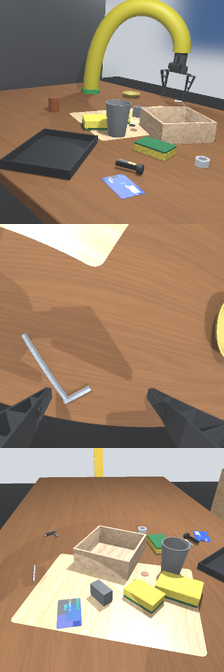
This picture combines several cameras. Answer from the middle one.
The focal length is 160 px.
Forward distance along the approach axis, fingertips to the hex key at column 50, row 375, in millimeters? 14 mm.
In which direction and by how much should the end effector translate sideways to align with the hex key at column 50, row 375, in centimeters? 5 cm left.
